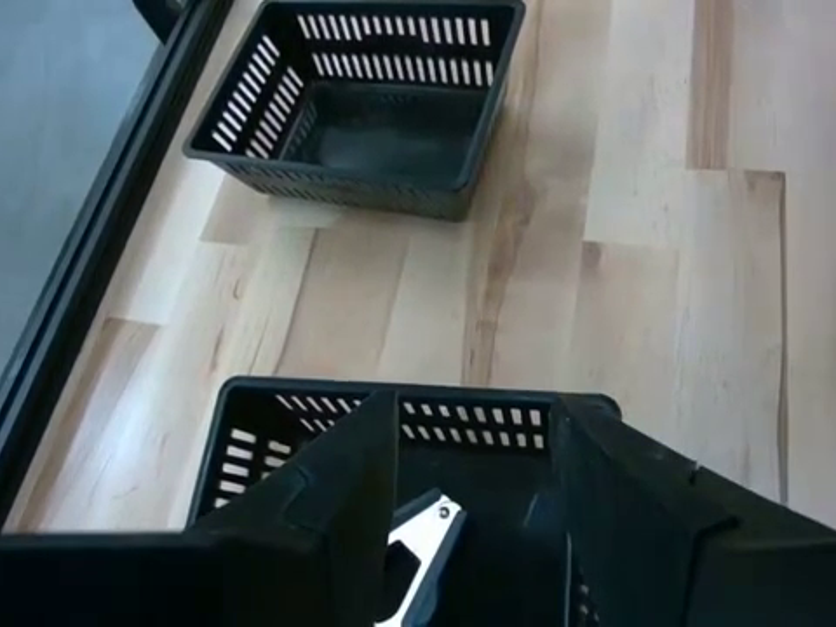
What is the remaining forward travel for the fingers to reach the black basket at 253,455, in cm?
10.8 centimeters.
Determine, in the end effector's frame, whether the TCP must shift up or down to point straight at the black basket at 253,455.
Down.
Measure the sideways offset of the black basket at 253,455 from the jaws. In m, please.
Left: 0.082 meters.
